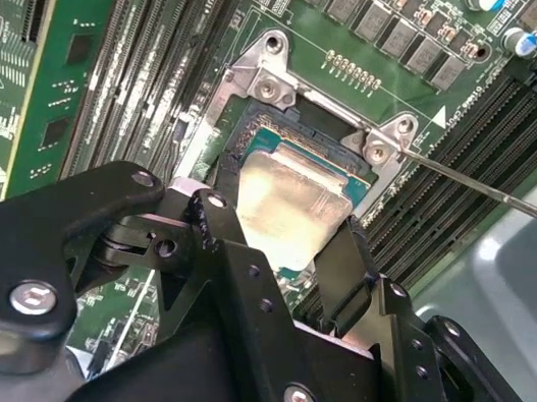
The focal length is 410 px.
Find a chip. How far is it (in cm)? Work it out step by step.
Location: (55, 128)
Edge pixels: (46, 147), (61, 118)
Size in the image = sqrt((61 - 46)^2 + (147 - 118)^2) = 33 px
True size ≈ 1.1 cm
Distance from the camera = focal length * true size / size in the image = 410 * 1.1 / 33 = 13.7 cm
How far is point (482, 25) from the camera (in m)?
0.128
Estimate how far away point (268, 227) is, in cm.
14.9
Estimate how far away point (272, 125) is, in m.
0.146
